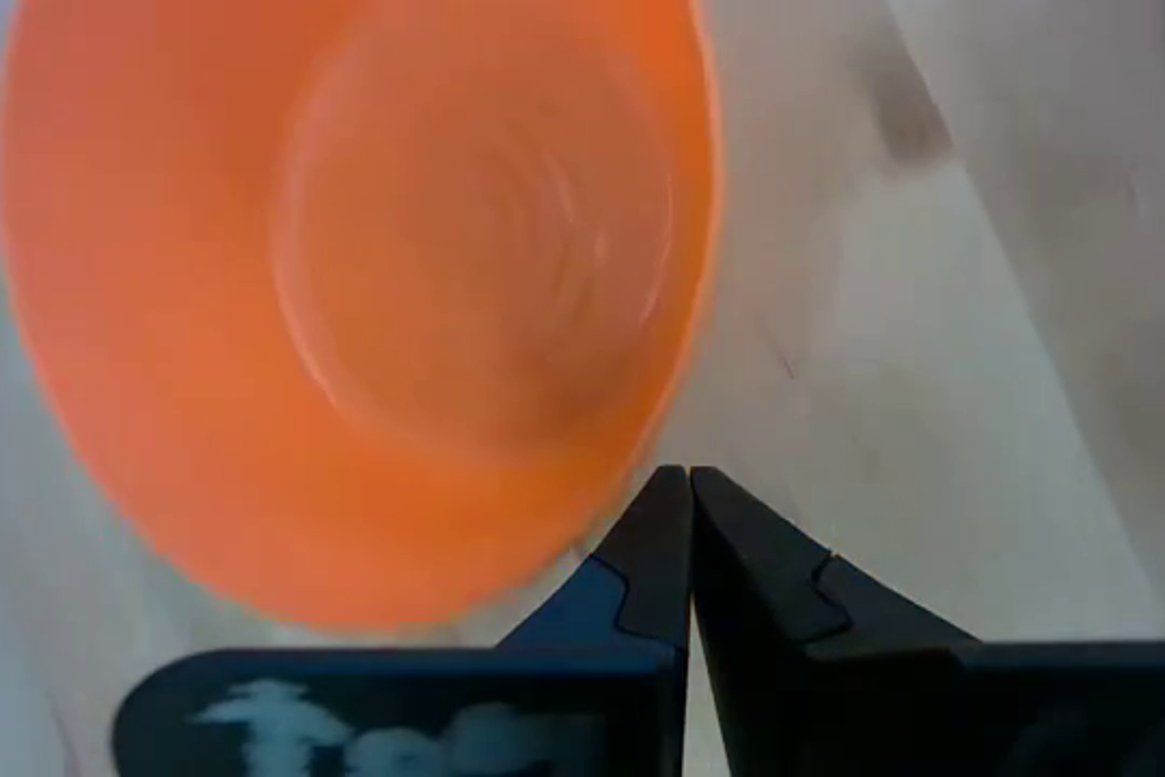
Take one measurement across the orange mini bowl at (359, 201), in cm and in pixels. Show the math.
Physical span ≈ 11.1 cm
Edge pixels: (18, 315), (697, 315)
Span in the image = 697 - 18 = 679 px
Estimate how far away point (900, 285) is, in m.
0.11
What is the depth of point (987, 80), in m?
0.11
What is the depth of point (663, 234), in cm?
11.9
